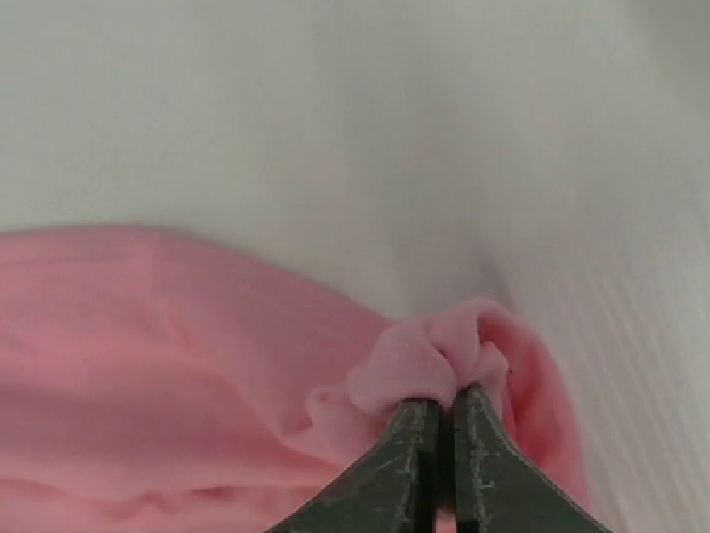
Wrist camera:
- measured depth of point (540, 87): 20 cm.
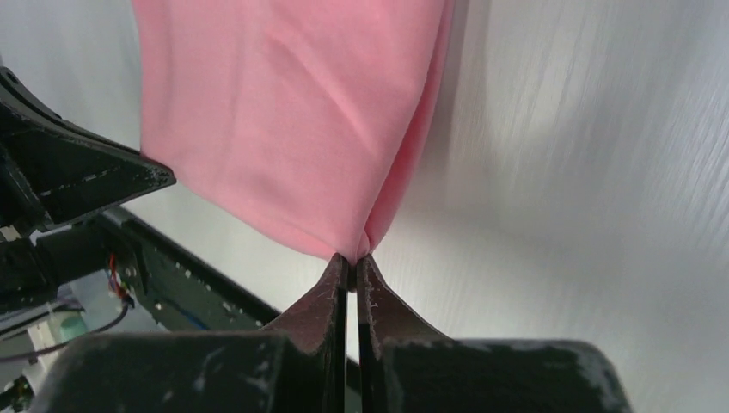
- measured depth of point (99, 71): 34 cm.
